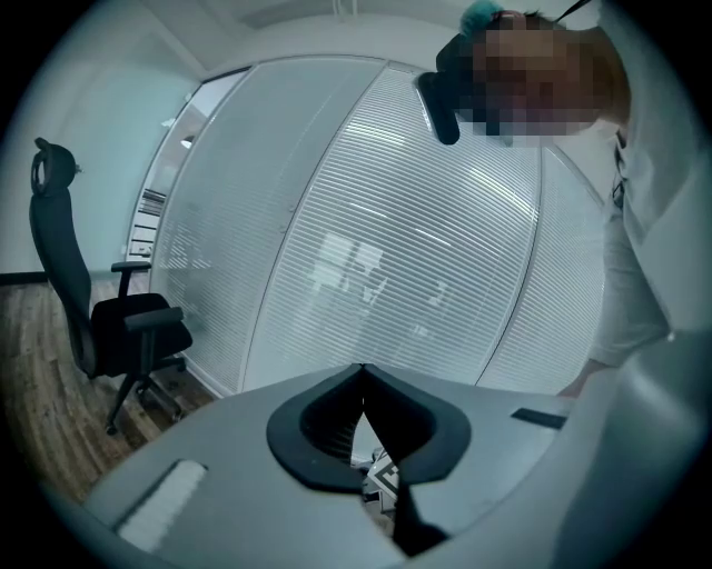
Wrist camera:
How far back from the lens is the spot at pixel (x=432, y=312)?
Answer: 66.6 centimetres
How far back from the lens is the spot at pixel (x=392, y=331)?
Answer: 68.4 centimetres
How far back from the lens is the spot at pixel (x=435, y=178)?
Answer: 63.2 centimetres
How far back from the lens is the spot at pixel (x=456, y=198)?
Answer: 63.0 centimetres
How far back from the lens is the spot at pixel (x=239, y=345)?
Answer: 74.5 centimetres
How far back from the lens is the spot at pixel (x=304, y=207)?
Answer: 68.8 centimetres
